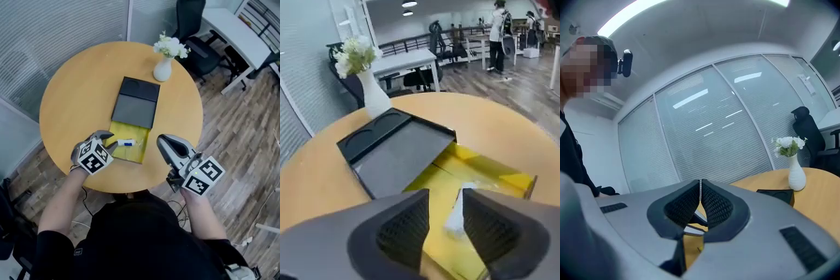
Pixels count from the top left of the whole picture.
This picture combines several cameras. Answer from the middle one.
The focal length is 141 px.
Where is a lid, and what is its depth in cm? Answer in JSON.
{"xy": [398, 151], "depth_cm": 30.2}
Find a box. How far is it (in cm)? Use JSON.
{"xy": [491, 169], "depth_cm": 27.3}
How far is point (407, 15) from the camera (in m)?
3.927
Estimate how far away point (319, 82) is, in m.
0.860
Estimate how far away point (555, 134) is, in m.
1.233
